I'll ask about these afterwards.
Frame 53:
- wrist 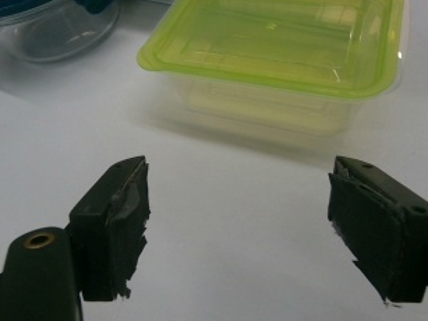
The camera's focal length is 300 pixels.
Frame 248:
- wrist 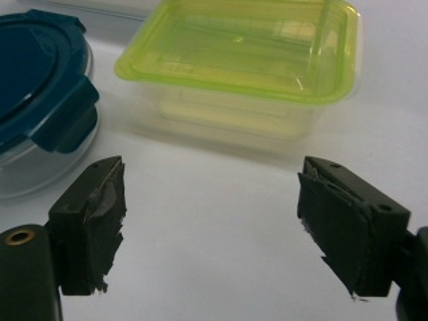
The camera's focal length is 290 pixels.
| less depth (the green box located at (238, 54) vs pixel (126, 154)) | pixel (126, 154) |
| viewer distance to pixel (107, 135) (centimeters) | 22.9 |
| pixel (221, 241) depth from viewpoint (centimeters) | 17.8 |
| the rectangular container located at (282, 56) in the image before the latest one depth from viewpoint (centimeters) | 24.7 |
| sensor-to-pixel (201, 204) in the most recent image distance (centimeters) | 19.2 |
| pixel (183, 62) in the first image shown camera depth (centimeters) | 19.6 |
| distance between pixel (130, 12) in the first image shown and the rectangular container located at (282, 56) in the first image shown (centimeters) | 17.9 |
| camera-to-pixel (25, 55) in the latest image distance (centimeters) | 18.1 |
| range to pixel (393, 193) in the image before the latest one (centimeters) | 7.4 |
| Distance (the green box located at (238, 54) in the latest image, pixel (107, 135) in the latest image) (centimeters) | 14.0 |
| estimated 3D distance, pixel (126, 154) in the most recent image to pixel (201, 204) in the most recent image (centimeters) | 7.2 |
